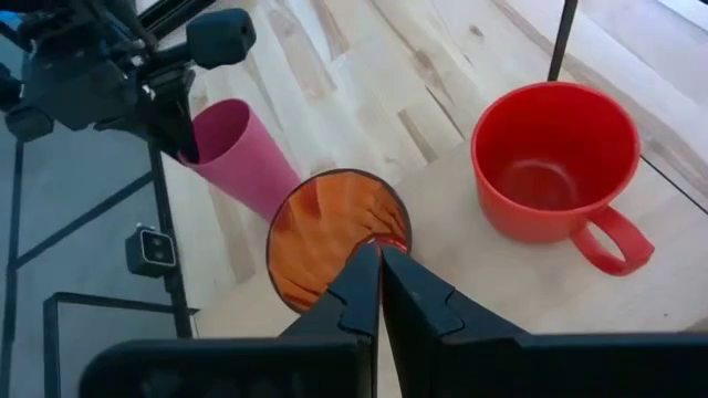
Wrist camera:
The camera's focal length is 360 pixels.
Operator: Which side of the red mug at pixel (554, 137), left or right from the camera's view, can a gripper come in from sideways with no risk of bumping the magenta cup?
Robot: right
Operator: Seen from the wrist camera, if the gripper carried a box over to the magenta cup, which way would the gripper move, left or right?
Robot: left
